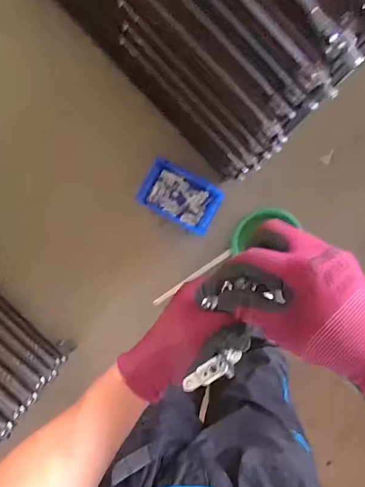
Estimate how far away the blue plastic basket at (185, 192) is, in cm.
126.9
